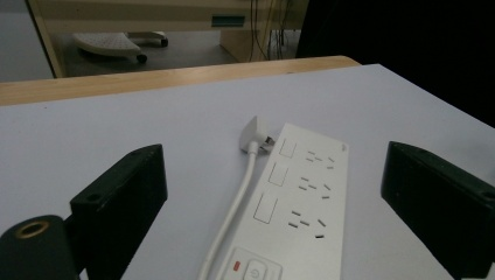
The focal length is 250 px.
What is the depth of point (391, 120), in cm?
42.4
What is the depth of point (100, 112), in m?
0.320
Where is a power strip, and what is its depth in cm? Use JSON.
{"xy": [286, 245], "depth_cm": 19.7}
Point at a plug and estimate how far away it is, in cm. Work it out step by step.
Pixel: (255, 131)
Endpoints: (245, 127), (267, 149)
Apparent span = √((267 − 245)² + (149 − 127)²) = 31 px
Physical span ≈ 3.8 cm
Depth = focal length × physical span / apparent span = 250 × 3.8 / 31 = 30.6 cm
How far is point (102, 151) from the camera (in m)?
0.272
